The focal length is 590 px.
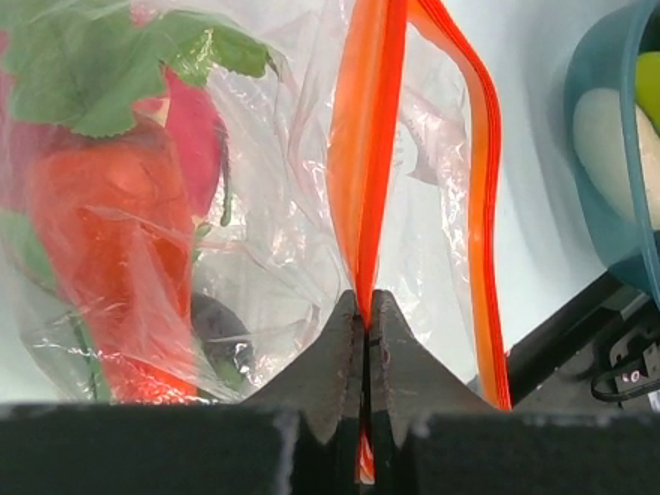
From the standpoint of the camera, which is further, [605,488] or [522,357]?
[522,357]

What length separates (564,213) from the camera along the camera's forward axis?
0.41m

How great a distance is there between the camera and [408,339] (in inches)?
4.41

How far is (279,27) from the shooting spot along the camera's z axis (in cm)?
29.4

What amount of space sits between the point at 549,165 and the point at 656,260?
93 mm

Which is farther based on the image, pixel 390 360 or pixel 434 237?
pixel 434 237

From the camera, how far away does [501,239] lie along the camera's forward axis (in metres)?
0.39

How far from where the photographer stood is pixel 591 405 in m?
0.46

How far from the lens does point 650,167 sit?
1.212ft

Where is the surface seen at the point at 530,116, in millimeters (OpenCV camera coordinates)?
(131, -87, 379)

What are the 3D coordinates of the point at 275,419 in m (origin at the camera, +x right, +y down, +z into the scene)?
(-0.003, 0.010, 0.037)

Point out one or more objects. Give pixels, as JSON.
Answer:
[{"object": "orange carrot", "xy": [116, 231]}]

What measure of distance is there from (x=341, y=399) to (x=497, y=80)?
0.32 meters

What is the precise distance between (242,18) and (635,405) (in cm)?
42.5

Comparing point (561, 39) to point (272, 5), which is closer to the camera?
point (272, 5)

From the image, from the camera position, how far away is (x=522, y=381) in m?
0.42

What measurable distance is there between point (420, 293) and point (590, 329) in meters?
0.17

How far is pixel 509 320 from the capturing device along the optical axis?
1.327ft
